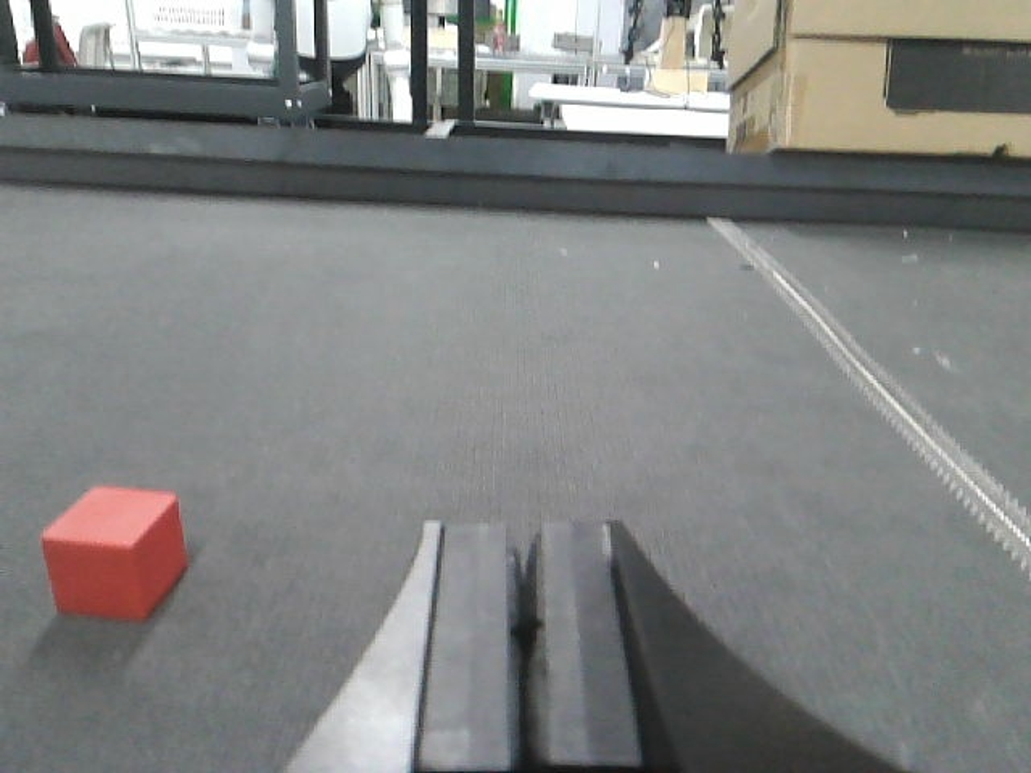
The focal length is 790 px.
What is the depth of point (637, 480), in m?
0.414
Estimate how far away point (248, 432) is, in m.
0.447
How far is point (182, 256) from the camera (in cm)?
74.2
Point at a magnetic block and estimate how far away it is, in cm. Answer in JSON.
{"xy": [113, 553], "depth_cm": 29.4}
